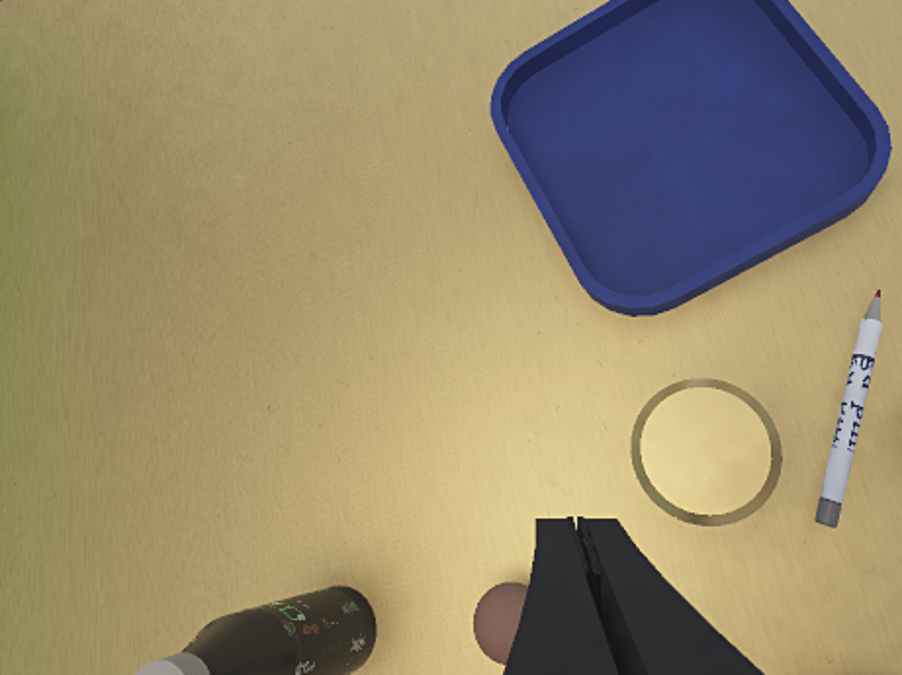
Where's the pen @ (850, 415) relative to the claw, left or right? Use a full sentence.

Aligning the TCP with the pen @ (850, 415) requires a shift to the right.

The ball @ (499, 619) — left of the gripper or not?

yes

Relative to the gripper's current aim, how far over and up or down is the bottle @ (251, 666)? Use a full sentence.

In its own frame, the gripper should go toward the bottle @ (251, 666) by 12.0 centimetres left and 12.4 centimetres down.

On which side, left or right, of the fingers is the tray @ (687, 134)? Use a full sentence.

For alignment with the tray @ (687, 134), the direction of travel is right.

My hand camera: how far up or down to the tray @ (687, 134) from my aim? Use a full sentence.

The gripper's vertical error to the tray @ (687, 134), expressed in its own frame, is 11.5 centimetres up.

Which is nearer the fingertip pads, the point at (460, 503) or the can @ (707, 452)? Use a full sentence.

For the point at (460, 503) versus the can @ (707, 452), the item nearer the tool tip is the can @ (707, 452).

